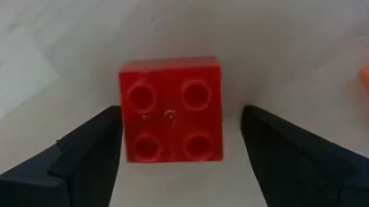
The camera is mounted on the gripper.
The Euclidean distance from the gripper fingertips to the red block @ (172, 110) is 21 mm.
